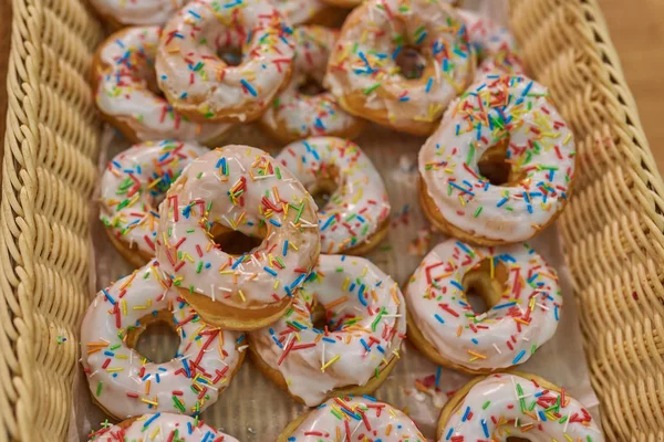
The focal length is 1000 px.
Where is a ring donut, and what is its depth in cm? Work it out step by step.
Position in the image: (247, 213)
Opposite edges: (229, 147), (247, 328)
Size in pixels = √((247 − 229)² + (328 − 147)²) = 182 px
True size ≈ 9.0 cm
Distance = focal length × true size ÷ size in pixels = 1000 × 9.0 ÷ 182 = 49.5 cm
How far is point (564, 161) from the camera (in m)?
0.552
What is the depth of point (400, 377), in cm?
55.2
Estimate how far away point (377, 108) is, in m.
0.579
